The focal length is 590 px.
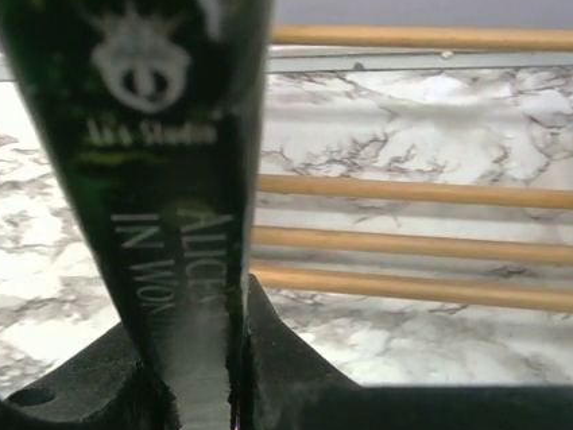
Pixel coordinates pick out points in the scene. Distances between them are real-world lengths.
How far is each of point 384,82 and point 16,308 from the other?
39.3cm

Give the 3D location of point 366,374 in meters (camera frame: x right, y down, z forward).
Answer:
(0.060, 0.123, 0.458)

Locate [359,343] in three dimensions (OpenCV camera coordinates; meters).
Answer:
(0.056, 0.101, 0.467)

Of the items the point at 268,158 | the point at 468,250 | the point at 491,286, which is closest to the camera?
the point at 491,286

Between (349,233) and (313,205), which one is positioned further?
(313,205)

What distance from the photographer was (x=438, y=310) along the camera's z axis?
1.564ft

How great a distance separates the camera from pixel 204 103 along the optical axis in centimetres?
5.3

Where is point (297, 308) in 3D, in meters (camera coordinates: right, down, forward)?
(0.008, 0.075, 0.479)

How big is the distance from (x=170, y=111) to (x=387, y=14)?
1.793ft

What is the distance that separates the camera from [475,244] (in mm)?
454

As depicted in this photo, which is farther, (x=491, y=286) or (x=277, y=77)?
(x=277, y=77)

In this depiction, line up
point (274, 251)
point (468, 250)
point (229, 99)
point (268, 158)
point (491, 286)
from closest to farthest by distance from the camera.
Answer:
point (229, 99) < point (491, 286) < point (468, 250) < point (274, 251) < point (268, 158)

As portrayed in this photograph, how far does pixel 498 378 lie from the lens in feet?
1.491

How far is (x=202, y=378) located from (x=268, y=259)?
15.53 inches

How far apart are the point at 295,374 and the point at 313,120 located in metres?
0.481

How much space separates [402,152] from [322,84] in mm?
104

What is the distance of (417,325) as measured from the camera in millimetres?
472

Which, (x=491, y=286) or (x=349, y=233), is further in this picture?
(x=349, y=233)

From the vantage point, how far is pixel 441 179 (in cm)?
52.2

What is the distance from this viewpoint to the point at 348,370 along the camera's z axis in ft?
1.507

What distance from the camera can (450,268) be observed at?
1.606ft

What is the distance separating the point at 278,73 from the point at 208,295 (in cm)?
51.8

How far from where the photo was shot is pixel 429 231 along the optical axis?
0.503 m
